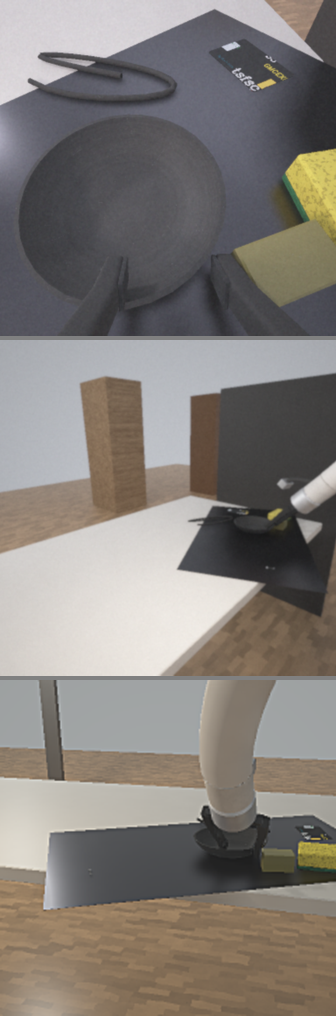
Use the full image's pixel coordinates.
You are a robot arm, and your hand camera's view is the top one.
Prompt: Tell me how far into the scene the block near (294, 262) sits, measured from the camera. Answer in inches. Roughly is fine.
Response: 5 inches.

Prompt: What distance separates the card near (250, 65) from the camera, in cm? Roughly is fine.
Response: 27 centimeters.

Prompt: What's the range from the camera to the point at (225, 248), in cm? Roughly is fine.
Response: 16 centimeters.

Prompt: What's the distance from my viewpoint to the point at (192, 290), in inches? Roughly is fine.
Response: 6 inches.

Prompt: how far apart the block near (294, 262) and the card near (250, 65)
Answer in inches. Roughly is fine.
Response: 9 inches.

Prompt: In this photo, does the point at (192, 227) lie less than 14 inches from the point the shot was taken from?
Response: Yes.

